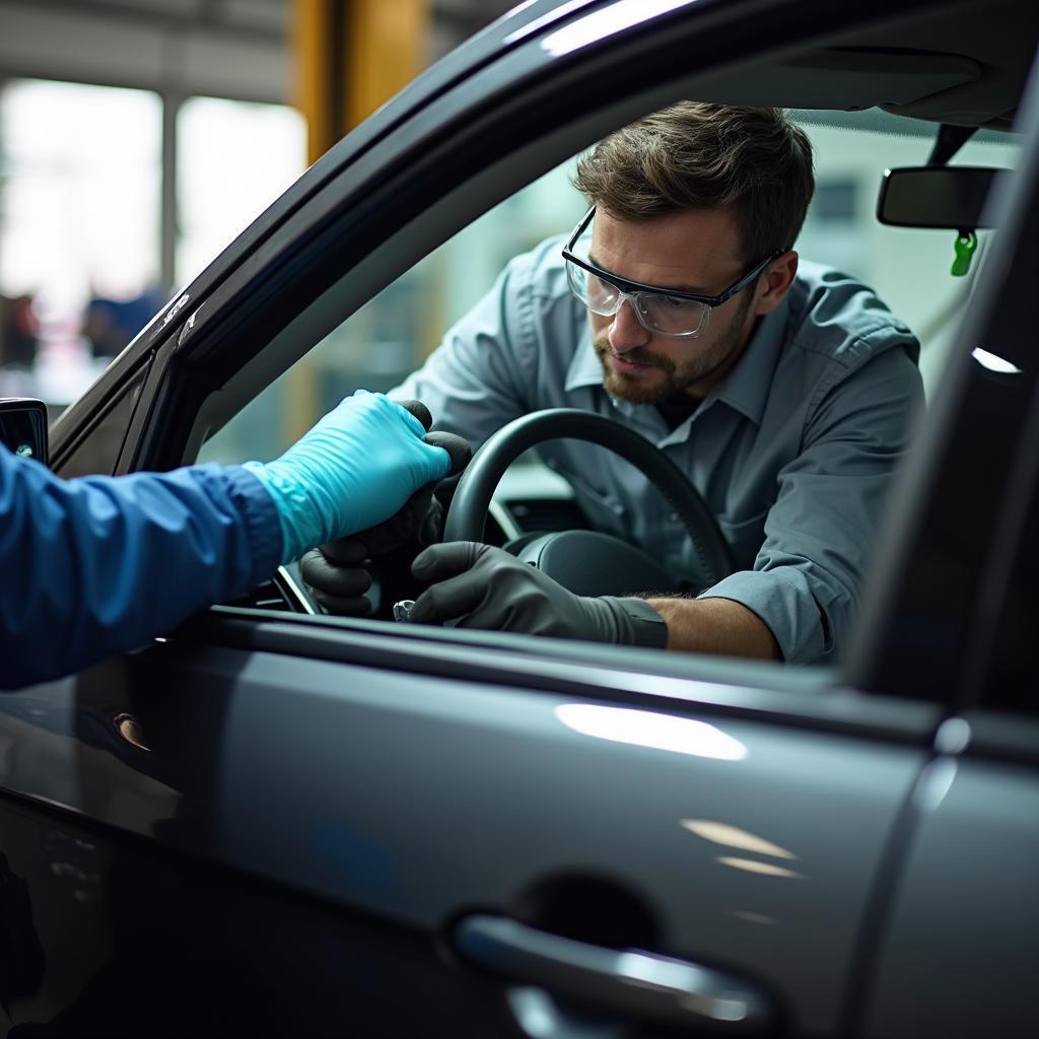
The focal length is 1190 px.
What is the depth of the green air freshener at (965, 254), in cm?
211.9
